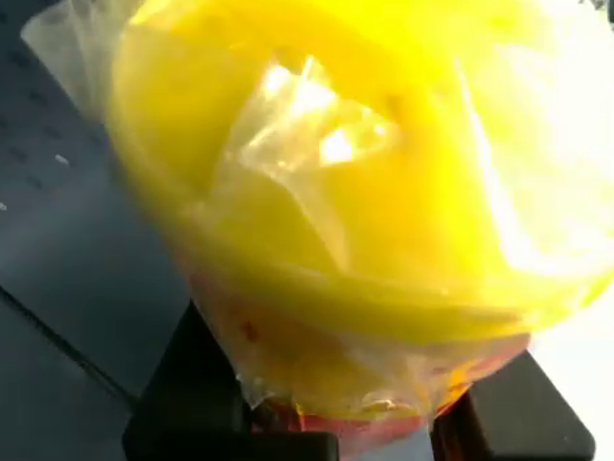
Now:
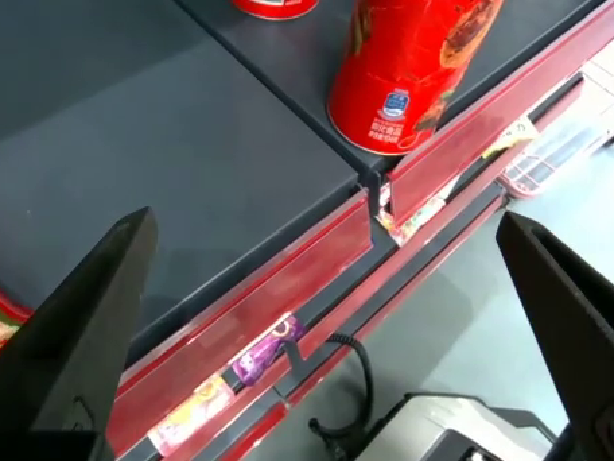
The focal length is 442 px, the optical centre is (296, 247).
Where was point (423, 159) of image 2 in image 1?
out of view
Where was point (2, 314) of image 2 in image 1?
out of view
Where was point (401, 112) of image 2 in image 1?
out of view
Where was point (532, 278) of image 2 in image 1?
on the gripper
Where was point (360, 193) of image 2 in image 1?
out of view
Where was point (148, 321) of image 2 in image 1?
out of view
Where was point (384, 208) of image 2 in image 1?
out of view
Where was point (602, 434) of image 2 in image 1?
on the gripper
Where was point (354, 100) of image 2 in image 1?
out of view
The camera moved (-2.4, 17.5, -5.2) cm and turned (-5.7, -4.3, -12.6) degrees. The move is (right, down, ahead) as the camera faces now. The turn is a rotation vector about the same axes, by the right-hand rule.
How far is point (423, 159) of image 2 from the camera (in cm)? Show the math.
In image 1: out of view, so can't triangulate
Estimated depth ≈ 25.9 cm
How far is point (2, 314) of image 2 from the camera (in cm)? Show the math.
In image 1: out of view, so can't triangulate
Estimated depth ≈ 17.0 cm
